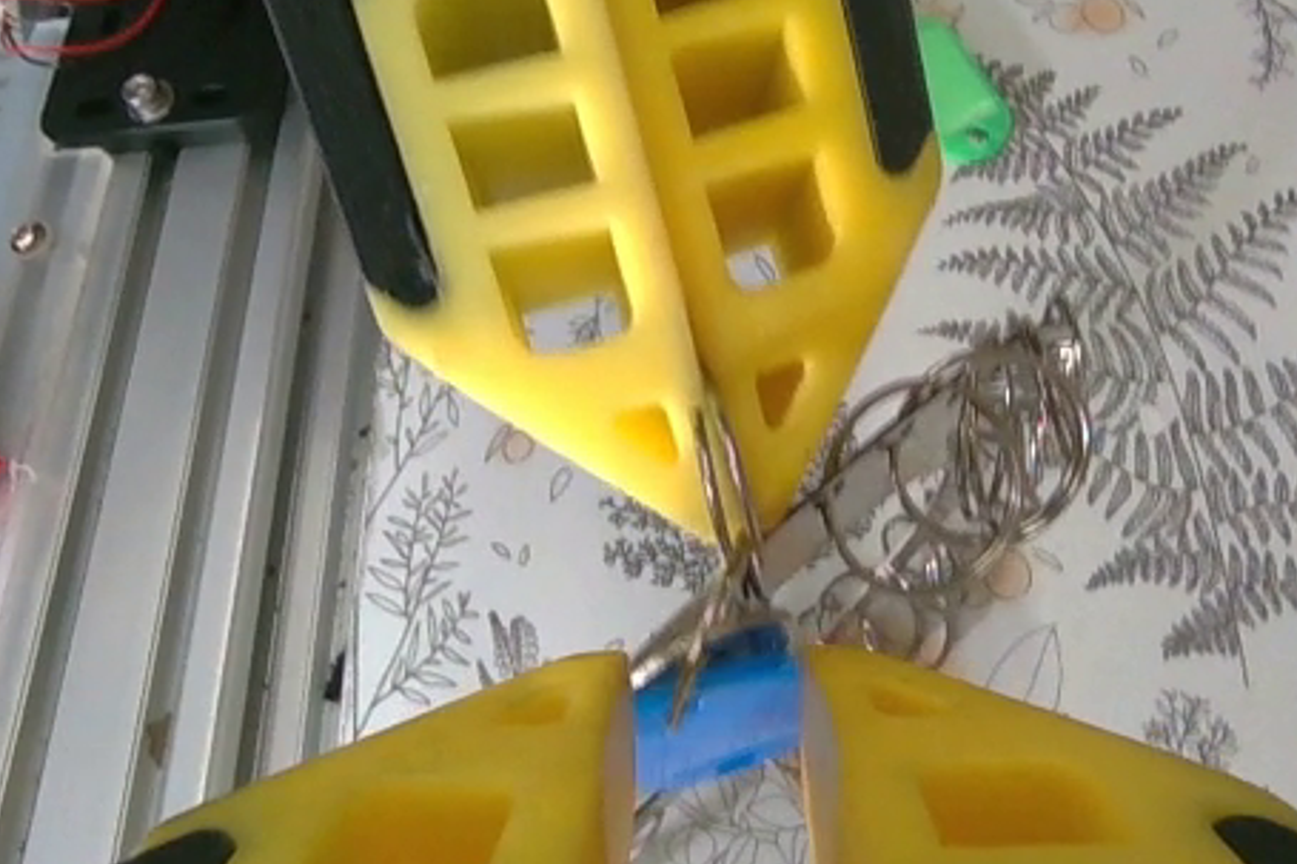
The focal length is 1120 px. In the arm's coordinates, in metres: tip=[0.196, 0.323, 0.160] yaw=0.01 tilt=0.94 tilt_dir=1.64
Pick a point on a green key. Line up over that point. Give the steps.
Green key: at (970, 115)
Going straight down, the gripper lands at: (732, 726)
Offset right in the image ≈ 0.057 m
Offset up in the image ≈ 0.159 m
Image right, in the arm's axes = (cos(yaw), sin(yaw)) = (cos(0.01), sin(0.01)) = (1.000, 0.010)
Image up, in the arm's axes = (-sin(yaw), cos(yaw)) = (-0.010, 1.000)
Move = offset right × image right + offset up × image up = 0.057 × (1.000, 0.010) + 0.159 × (-0.010, 1.000) = (0.055, 0.160) m
Target = tip + move = (0.196, 0.323) + (0.055, 0.160) = (0.251, 0.483) m
Length of the move = √(0.055² + 0.160²) = 0.169 m
Lined up before the move (within 0.02 m)? 0.169 ≥ 0.02, so no
